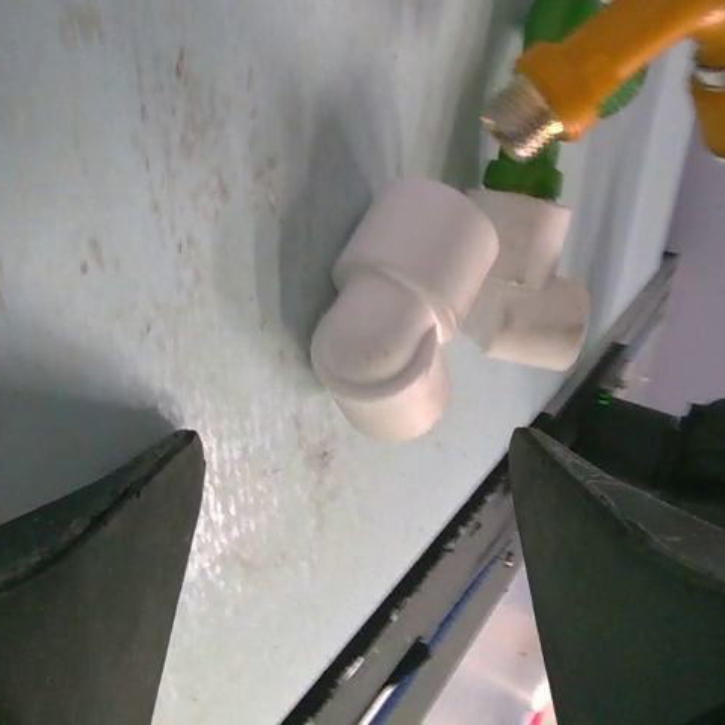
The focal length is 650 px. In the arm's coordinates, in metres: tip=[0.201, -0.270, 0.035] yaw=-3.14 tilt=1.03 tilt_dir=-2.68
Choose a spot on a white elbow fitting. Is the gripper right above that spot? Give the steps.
White elbow fitting: at (408, 272)
Going straight down, the gripper lands at: (246, 399)
Offset right in the image ≈ 0.031 m
Offset up in the image ≈ 0.030 m
Image right, in the arm's axes = (cos(yaw), sin(yaw)) = (cos(-3.14), sin(-3.14)) = (-1.000, -0.002)
Image up, in the arm's axes = (-sin(yaw), cos(yaw)) = (0.002, -1.000)
Move = offset right × image right + offset up × image up = 0.031 × (-1.000, -0.002) + 0.030 × (0.002, -1.000) = (-0.031, -0.030) m
Target = tip + move = (0.201, -0.270) + (-0.031, -0.030) = (0.170, -0.300) m
Length of the move = √((-0.031)² + (-0.030)²) = 0.043 m
Lined up (within 0.02 m)? 0.043 ≥ 0.02, so no
